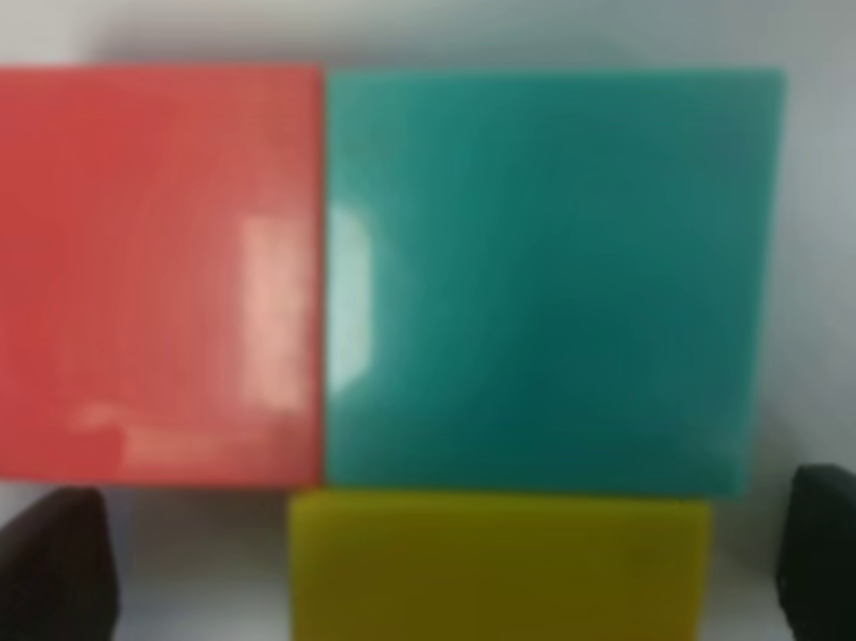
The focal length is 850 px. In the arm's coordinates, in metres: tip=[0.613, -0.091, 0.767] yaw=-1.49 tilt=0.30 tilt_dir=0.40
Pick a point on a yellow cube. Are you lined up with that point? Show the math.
Yellow cube: at (392, 567)
Going straight down, the gripper lands at: (426, 517)
Error right in the picture ≈ -0.003 m
Error up in the picture ≈ 0.005 m (as if seen from straight overhead; perspective puts the point's pixel below the landing spot)
Picture right, in the arm's axes = (cos(yaw), sin(yaw)) = (cos(-1.49), sin(-1.49)) = (0.081, -0.997)
Picture up, in the arm's axes = (-sin(yaw), cos(yaw)) = (0.997, 0.081)
Move = error right × picture right + error up × picture up = -0.003 × (0.081, -0.997) + 0.005 × (0.997, 0.081) = (0.005, 0.003) m
Goal = tip + move = (0.613, -0.091) + (0.005, 0.003) = (0.618, -0.088) m
Length of the move = √(0.005² + 0.003²) = 0.006 m
Lined up (within 0.02 m)? 0.006 < 0.02, so yes
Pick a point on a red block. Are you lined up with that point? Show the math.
Red block: at (139, 204)
Going straight down, the gripper lands at: (426, 517)
Error right in the picture ≈ -0.029 m
Error up in the picture ≈ 0.043 m
Picture right, in the arm's axes = (cos(yaw), sin(yaw)) = (cos(-1.49), sin(-1.49)) = (0.081, -0.997)
Picture up, in the arm's axes = (-sin(yaw), cos(yaw)) = (0.997, 0.081)
Move = error right × picture right + error up × picture up = -0.029 × (0.081, -0.997) + 0.043 × (0.997, 0.081) = (0.041, 0.032) m
Goal = tip + move = (0.613, -0.091) + (0.041, 0.032) = (0.654, -0.059) m
Length of the move = √(0.041² + 0.032²) = 0.052 m
Lined up (within 0.02 m)? 0.052 ≥ 0.02, so no
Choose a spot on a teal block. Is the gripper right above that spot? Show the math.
Teal block: at (548, 236)
Going straight down, the gripper lands at: (426, 517)
Error right in the picture ≈ 0.012 m
Error up in the picture ≈ 0.040 m
Picture right, in the arm's axes = (cos(yaw), sin(yaw)) = (cos(-1.49), sin(-1.49)) = (0.081, -0.997)
Picture up, in the arm's axes = (-sin(yaw), cos(yaw)) = (0.997, 0.081)
Move = error right × picture right + error up × picture up = 0.012 × (0.081, -0.997) + 0.040 × (0.997, 0.081) = (0.041, -0.009) m
Goal = tip + move = (0.613, -0.091) + (0.041, -0.009) = (0.654, -0.100) m
Length of the move = √(0.041² + (-0.009)²) = 0.042 m
Lined up (within 0.02 m)? 0.042 ≥ 0.02, so no
